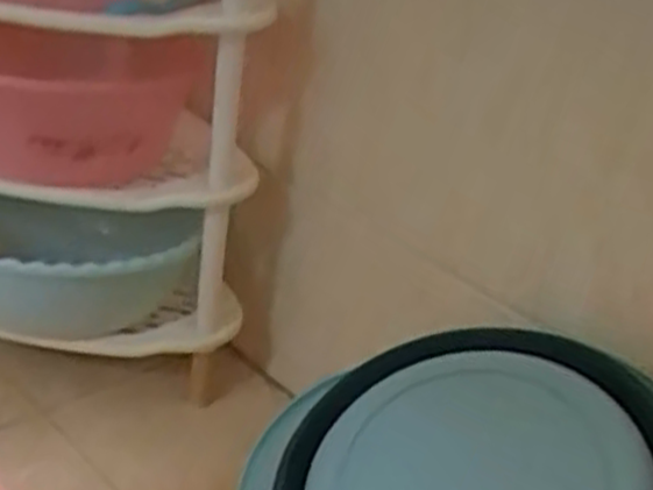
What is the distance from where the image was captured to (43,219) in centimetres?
123.3

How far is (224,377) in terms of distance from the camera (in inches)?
47.63

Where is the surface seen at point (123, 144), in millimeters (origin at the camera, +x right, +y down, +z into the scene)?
(-221, -109, 993)

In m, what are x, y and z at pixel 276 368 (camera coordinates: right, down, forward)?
(-0.065, 0.160, 1.192)

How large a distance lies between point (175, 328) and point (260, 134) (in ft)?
0.853

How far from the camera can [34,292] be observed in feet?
3.477

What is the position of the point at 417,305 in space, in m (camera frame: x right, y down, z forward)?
(0.099, 0.066, 1.009)

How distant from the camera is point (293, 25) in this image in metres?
0.984

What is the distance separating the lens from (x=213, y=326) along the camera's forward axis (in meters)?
1.099

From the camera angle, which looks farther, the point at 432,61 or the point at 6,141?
the point at 6,141

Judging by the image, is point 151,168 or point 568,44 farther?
point 151,168

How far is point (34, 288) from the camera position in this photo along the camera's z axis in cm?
105.5

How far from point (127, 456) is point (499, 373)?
1.637 feet

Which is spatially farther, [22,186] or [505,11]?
[22,186]

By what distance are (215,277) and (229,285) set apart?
0.376 ft

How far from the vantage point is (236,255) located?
1.196 meters

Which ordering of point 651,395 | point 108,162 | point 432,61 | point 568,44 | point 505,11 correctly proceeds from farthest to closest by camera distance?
point 108,162 > point 432,61 > point 651,395 > point 505,11 > point 568,44

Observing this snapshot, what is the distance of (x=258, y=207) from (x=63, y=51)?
0.306 metres

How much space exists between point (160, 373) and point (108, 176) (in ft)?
0.986

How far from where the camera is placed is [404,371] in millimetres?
857

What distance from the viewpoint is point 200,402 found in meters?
1.166

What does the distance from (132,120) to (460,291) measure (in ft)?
1.467

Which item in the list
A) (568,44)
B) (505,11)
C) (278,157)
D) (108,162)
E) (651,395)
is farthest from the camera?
(278,157)
